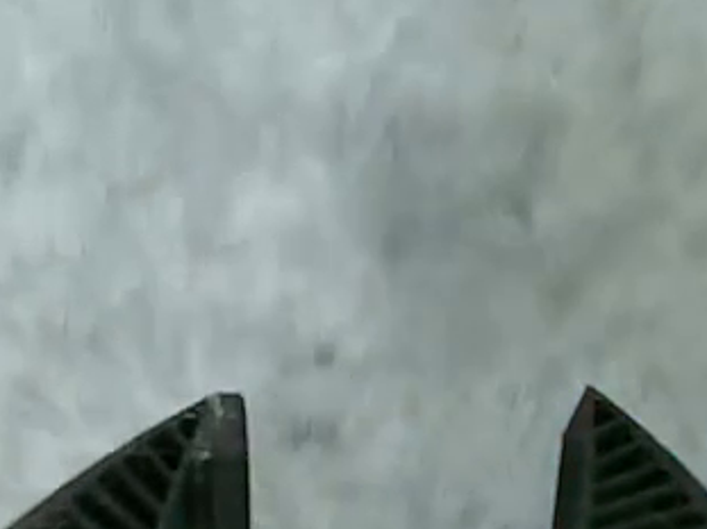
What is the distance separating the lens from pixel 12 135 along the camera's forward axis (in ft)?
0.447

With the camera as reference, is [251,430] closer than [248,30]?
No

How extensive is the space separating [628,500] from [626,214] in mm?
51

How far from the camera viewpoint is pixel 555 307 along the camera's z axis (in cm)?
15.4

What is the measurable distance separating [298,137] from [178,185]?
0.018 meters

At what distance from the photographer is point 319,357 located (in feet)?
0.508

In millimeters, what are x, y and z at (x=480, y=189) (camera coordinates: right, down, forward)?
(18, -10, 145)

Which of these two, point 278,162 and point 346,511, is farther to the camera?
point 346,511

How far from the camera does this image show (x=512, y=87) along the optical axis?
139 millimetres

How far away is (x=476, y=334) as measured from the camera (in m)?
0.155

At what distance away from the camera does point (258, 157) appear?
0.460 ft

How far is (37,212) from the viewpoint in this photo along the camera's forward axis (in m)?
0.141

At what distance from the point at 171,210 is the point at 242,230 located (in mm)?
10

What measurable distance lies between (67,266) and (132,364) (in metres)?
0.018

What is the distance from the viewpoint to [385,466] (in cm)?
16.4

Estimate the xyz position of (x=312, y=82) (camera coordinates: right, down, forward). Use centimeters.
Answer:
(-0.5, -2.4, 13.6)

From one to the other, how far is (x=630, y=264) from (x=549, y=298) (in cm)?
1.2

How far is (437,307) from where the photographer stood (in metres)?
0.152

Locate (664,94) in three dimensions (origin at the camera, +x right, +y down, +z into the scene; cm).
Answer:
(4.1, -2.3, 14.1)

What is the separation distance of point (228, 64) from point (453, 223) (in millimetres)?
39

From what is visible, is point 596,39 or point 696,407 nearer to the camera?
point 596,39
